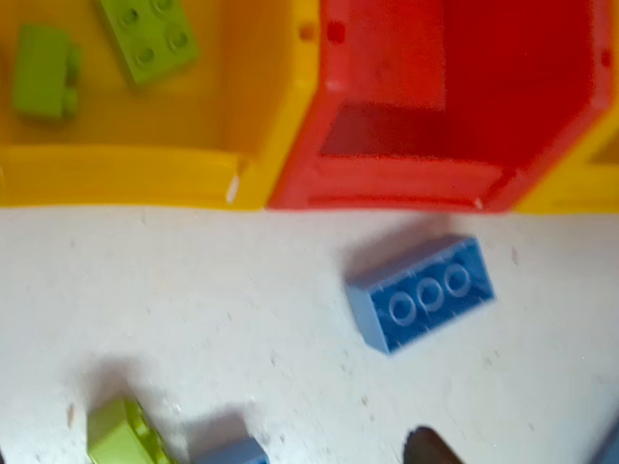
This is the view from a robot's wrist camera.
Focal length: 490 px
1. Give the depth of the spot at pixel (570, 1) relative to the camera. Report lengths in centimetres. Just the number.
22.2
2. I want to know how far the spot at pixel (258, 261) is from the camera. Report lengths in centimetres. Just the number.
24.3
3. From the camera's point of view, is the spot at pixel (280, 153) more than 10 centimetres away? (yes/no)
Yes
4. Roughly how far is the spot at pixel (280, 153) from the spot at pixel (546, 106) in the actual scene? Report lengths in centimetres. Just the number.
11.8
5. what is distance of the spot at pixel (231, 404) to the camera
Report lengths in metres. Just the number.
0.240
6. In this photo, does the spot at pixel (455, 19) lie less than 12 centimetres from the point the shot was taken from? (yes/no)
No
